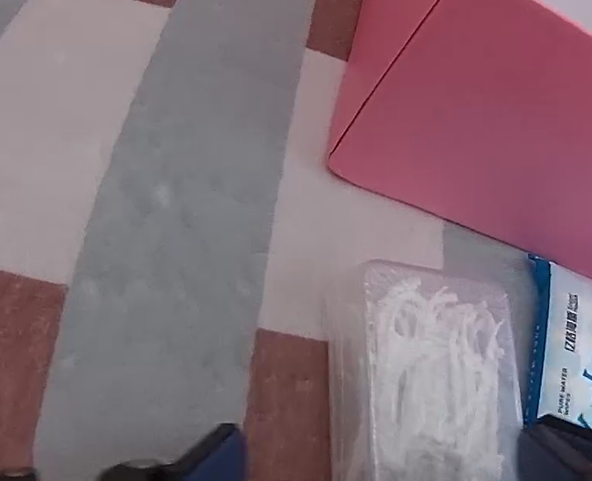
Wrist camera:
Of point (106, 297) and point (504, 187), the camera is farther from point (504, 187).
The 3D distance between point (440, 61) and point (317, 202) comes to 7.7cm.
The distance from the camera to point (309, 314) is 20.0cm.
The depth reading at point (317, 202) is 22.2cm.
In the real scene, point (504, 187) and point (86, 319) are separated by 15.7cm, point to point.
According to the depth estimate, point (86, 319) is 17.4cm from the camera.
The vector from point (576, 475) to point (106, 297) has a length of 14.5cm.
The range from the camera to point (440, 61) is 16.5cm.
